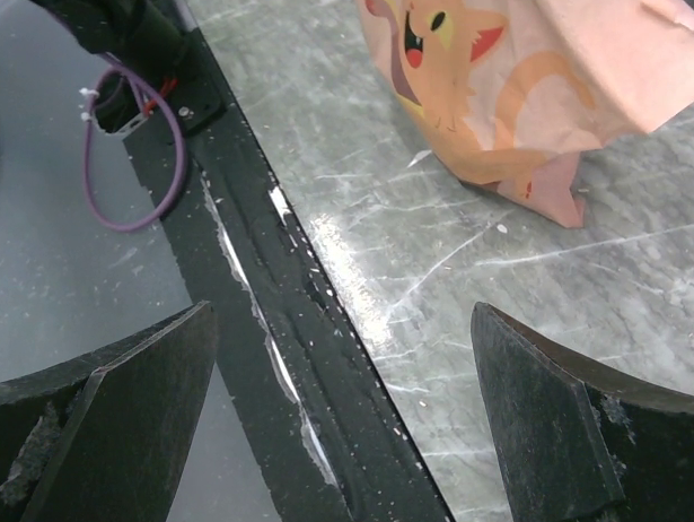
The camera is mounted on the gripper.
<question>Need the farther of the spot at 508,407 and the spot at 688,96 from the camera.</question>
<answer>the spot at 688,96</answer>
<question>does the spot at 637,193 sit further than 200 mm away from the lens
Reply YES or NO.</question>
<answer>YES</answer>
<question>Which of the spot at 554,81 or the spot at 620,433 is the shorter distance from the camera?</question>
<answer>the spot at 620,433</answer>
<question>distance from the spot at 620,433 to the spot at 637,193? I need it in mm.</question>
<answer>294 mm</answer>
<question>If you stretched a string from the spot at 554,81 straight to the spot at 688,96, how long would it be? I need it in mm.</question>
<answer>54 mm</answer>
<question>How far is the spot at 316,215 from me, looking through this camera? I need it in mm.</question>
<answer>377 mm</answer>
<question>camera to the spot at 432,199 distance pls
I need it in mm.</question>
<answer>346 mm</answer>
